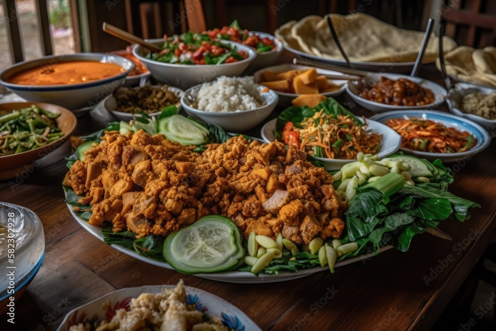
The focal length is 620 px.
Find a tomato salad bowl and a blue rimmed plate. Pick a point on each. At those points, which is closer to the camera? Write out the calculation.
Tomato salad bowl: at (195, 59), depth ≈ 105.4 cm
Blue rimmed plate: at (448, 123), depth ≈ 94.9 cm
Depths: 94.9 < 105.4
Answer: blue rimmed plate
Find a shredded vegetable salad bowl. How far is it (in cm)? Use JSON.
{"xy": [331, 133], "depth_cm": 84.8}
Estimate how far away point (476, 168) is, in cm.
87.5
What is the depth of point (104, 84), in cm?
93.7
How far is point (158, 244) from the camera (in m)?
0.654
